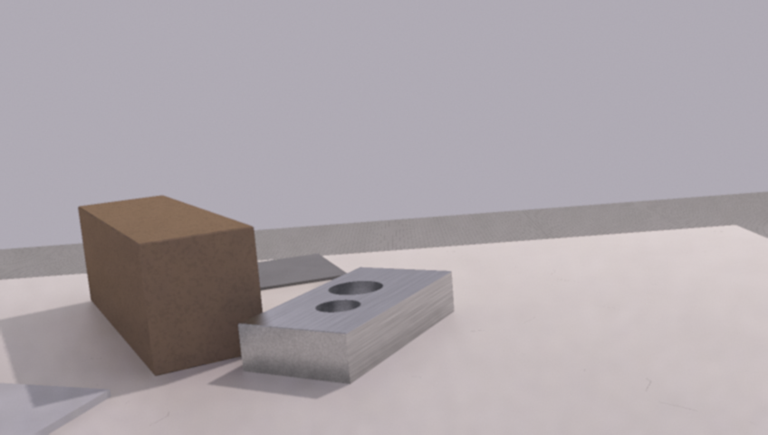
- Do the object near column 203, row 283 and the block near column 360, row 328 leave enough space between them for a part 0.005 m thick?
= Yes.
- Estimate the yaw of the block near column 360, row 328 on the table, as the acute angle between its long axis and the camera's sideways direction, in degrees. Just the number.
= 62
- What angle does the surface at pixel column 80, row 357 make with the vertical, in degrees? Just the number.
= 90
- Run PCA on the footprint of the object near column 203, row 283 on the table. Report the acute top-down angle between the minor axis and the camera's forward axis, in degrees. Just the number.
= 62
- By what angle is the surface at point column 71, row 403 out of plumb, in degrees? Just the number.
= 90
